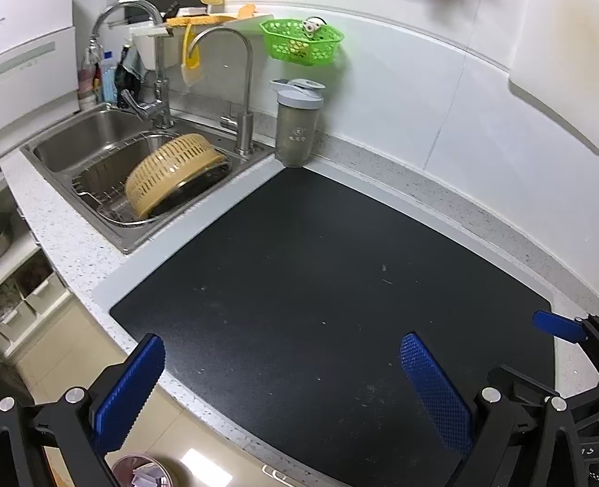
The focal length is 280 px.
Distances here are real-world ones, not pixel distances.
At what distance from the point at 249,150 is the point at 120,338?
1.523 ft

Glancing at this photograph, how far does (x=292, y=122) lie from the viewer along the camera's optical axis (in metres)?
0.502

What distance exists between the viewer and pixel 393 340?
0.328 m

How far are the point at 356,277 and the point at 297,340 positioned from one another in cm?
13.2

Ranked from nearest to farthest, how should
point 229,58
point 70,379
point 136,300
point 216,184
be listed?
point 136,300 < point 216,184 < point 229,58 < point 70,379

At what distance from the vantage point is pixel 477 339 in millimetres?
343

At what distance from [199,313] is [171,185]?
218 mm

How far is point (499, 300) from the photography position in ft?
1.332

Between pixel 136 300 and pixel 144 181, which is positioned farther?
pixel 144 181

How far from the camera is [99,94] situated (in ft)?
2.576

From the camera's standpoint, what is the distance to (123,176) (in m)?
0.611

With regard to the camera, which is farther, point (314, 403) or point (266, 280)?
point (266, 280)

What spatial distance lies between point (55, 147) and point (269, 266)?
88.5 centimetres

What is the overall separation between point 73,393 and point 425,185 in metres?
0.607

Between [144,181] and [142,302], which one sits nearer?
[142,302]

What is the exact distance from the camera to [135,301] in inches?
11.95

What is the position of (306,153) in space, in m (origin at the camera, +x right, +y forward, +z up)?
(0.017, 0.561, 0.183)

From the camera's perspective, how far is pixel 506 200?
0.461 metres

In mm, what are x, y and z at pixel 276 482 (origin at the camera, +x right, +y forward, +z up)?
(-64, 739, -841)

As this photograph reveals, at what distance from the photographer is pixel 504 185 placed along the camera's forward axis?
44.8cm

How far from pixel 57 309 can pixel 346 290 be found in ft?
4.475

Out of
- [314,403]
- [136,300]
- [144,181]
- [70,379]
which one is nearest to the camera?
[314,403]

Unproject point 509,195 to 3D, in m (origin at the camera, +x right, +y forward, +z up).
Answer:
(0.424, 0.452, 0.101)
